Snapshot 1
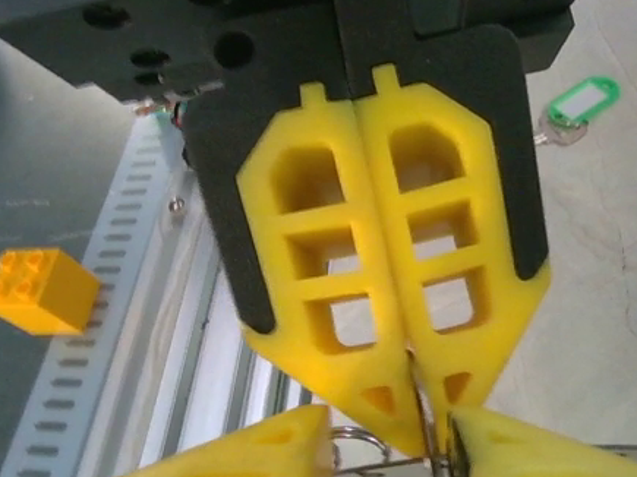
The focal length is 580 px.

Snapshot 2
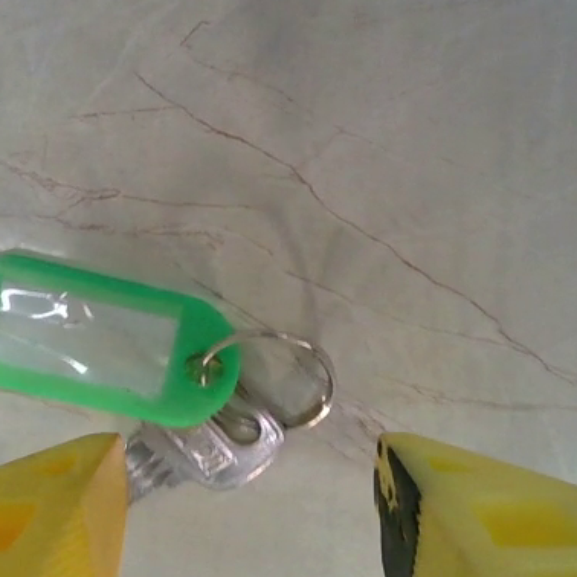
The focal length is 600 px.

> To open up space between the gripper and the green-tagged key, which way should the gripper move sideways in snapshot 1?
Left.
